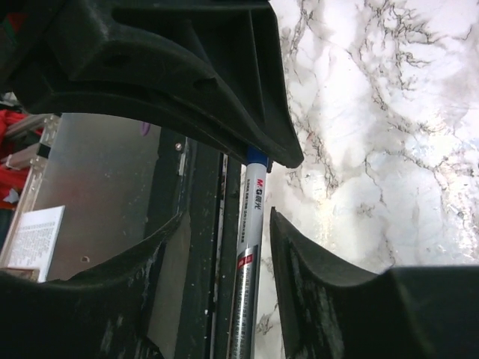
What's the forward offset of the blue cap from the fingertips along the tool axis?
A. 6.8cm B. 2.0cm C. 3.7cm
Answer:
B
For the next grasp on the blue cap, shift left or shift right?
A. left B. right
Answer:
B
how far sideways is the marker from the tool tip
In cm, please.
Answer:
Right 0.9cm.
